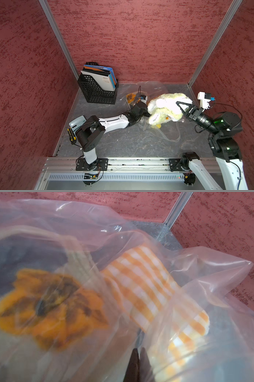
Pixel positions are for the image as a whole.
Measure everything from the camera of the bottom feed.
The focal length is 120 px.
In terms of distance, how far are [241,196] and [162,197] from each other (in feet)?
0.916

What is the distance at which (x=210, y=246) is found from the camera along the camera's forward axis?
0.489 metres

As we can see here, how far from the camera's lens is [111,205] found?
0.439 meters

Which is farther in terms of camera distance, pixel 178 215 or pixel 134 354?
pixel 178 215

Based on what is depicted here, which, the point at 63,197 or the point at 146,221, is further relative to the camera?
the point at 146,221

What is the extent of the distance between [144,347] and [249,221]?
527mm

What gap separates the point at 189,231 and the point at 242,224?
7.99 inches

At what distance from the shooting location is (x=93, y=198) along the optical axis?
0.400m

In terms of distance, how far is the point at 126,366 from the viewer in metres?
0.161

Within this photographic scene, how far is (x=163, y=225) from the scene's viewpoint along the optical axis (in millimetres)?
563

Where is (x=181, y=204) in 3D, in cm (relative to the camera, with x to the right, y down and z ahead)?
(26.0, -36.7, 54.6)

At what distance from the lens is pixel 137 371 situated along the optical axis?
71 mm

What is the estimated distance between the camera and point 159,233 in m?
0.516

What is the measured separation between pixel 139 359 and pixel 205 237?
1.945 ft

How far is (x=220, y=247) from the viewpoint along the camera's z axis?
459mm

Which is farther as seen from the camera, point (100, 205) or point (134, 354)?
point (100, 205)

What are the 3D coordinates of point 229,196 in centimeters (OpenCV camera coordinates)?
(37.5, -31.3, 40.3)
